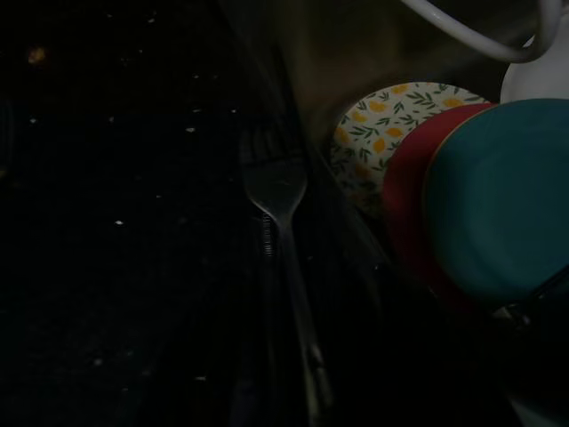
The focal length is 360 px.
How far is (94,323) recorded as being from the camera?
5.84 inches

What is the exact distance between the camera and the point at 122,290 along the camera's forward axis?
0.504ft

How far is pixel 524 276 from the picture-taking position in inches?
11.17

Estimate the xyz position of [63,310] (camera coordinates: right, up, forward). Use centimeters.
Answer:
(-9.9, -4.3, 16.1)

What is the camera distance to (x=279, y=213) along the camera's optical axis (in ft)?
0.435

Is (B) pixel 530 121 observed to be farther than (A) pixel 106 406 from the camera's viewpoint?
Yes

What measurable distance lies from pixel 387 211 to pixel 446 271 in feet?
0.253

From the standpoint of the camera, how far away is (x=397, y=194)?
35.0 centimetres

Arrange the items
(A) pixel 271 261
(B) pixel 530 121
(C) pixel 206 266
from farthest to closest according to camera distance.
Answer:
(B) pixel 530 121, (C) pixel 206 266, (A) pixel 271 261

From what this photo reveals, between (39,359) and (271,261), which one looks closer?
(271,261)

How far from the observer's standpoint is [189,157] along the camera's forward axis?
0.652 feet

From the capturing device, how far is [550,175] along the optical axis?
12.51 inches

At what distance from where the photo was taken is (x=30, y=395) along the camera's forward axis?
15.5cm

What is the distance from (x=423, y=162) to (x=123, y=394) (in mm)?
310

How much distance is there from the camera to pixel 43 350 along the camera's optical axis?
156 millimetres

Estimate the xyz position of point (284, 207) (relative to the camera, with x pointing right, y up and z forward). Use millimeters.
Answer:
(-1, 2, 135)

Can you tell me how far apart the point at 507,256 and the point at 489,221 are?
3.4 cm

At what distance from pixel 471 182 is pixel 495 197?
24 millimetres

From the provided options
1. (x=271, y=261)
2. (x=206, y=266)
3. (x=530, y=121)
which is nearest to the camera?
(x=271, y=261)

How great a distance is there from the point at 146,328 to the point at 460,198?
11.38 inches

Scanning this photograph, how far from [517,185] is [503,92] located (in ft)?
0.375

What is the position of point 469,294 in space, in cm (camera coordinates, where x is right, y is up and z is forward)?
(15.0, -6.7, 29.4)

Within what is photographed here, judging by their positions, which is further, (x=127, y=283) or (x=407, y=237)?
(x=407, y=237)
